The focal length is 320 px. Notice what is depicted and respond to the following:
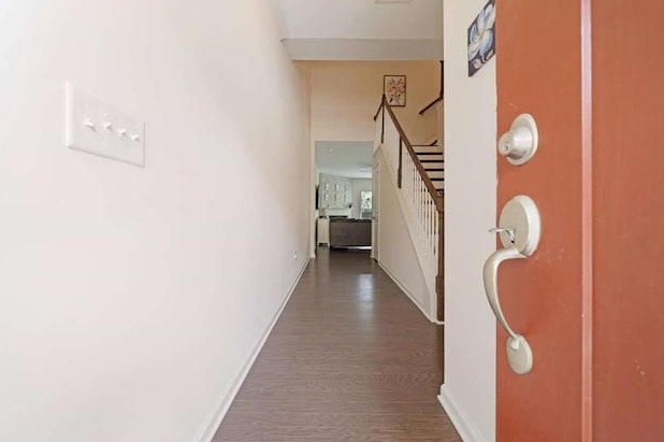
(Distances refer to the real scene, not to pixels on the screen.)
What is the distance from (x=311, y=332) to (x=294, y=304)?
32.9 inches

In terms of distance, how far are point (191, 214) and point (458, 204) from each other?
118 centimetres

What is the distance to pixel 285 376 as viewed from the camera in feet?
6.28

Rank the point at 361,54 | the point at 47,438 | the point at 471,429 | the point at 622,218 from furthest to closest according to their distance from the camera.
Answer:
the point at 361,54
the point at 471,429
the point at 47,438
the point at 622,218

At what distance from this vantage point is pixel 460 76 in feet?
4.91

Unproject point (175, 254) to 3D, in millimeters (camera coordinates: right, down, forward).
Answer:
(-555, 118, 1143)

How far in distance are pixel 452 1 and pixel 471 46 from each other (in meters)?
0.39

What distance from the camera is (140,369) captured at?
935mm

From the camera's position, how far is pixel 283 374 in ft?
6.36

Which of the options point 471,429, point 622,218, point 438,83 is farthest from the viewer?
point 438,83

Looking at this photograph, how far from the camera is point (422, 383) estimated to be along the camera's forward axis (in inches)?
73.3

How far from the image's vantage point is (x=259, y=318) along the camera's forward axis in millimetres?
2296

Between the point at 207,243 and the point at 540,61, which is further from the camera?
the point at 207,243

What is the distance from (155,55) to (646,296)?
126 cm

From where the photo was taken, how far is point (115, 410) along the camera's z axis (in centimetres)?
84

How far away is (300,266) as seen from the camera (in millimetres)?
5133

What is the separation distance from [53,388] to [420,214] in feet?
11.1

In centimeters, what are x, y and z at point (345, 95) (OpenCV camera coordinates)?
(29, -277, 713)

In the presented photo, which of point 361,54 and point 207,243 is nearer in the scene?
point 207,243

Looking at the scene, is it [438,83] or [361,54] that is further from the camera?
[438,83]

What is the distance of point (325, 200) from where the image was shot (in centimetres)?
1297

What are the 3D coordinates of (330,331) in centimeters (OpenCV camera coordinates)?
(-1, 92, 267)

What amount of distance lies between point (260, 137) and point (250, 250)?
0.88m
